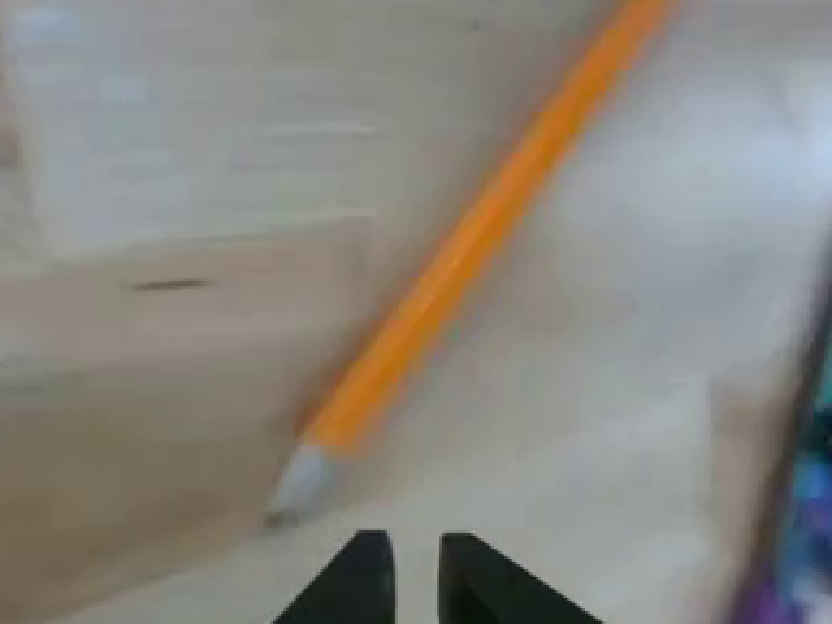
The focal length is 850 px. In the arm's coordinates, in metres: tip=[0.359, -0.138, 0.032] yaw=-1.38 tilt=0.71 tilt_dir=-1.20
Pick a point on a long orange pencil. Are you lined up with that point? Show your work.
Long orange pencil: pixel (396, 349)
Spot straight below the gripper: (307, 519)
Offset right in the picture ≈ 0.016 m
Offset up in the picture ≈ 0.024 m
Picture right, in the arm's axes = (cos(yaw), sin(yaw)) = (cos(-1.38), sin(-1.38)) = (0.190, -0.982)
Picture up, in the arm's axes = (-sin(yaw), cos(yaw)) = (0.982, 0.190)
Move = offset right · picture right + offset up · picture up = 0.016 · (0.190, -0.982) + 0.024 · (0.982, 0.190) = (0.027, -0.011) m
Goal = tip + move = (0.359, -0.138) + (0.027, -0.011) = (0.386, -0.149) m
Length of the move = √(0.027² + (-0.011)²) = 0.029 m
Lined up (within 0.02 m)? 0.029 ≥ 0.02, so no
